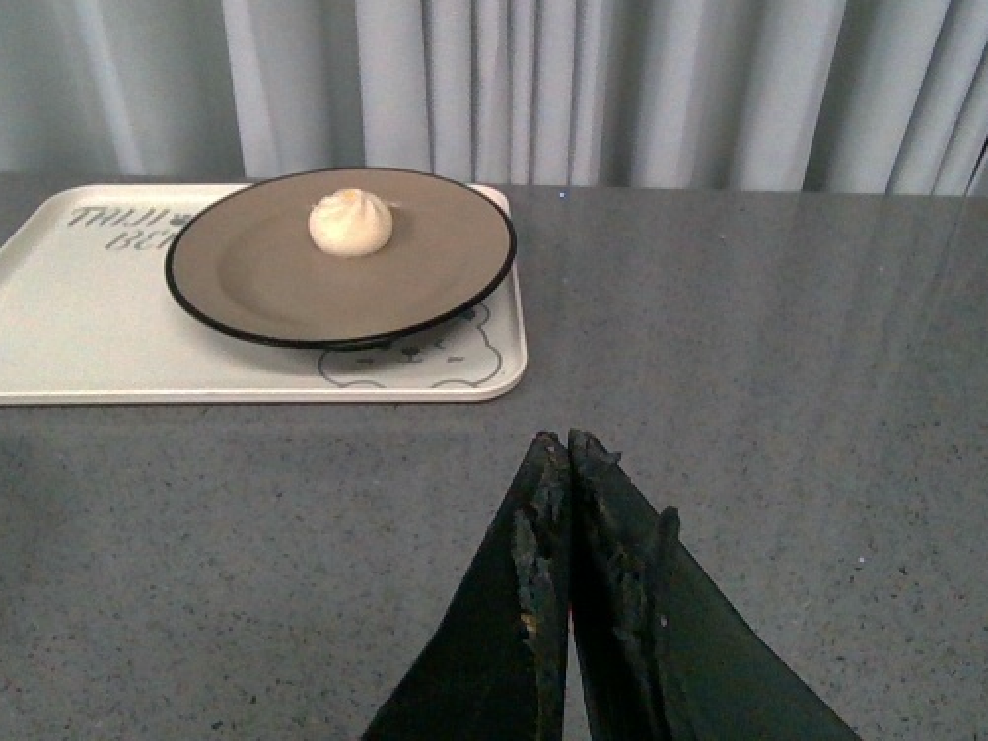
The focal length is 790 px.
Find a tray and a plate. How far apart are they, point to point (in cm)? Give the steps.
Tray: pixel (71, 318), depth ~ 52.5 cm
Plate: pixel (247, 269), depth ~ 52.8 cm
Offset in the image plane ~ 12.2 cm
Depth offset = 52.8 - 52.5 = 0.3 cm
Distance = sqrt(offset in the image plane**2 + depth offset**2) = sqrt(12.2**2 + 0.3**2) = 12.2 cm
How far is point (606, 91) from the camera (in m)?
0.680
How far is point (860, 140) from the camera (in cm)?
69.8
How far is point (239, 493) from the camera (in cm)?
39.4
